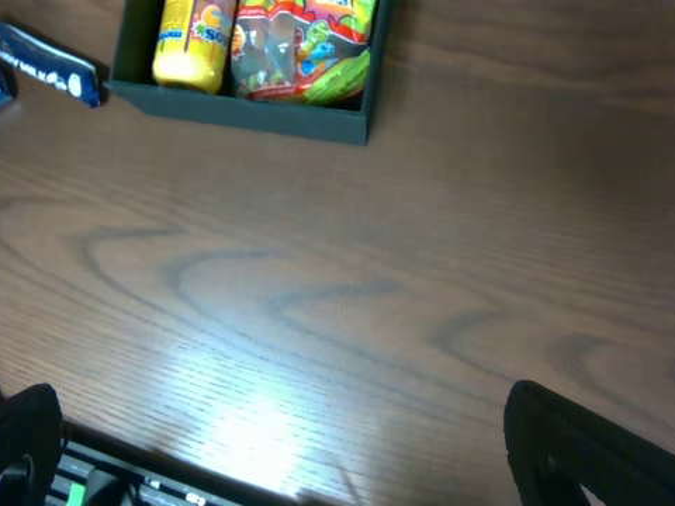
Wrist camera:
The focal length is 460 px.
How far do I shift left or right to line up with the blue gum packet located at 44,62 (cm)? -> left: 21.3 centimeters
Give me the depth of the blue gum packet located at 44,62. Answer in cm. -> about 41.2 centimeters
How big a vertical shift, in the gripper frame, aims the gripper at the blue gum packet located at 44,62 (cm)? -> up: 5.6 centimeters
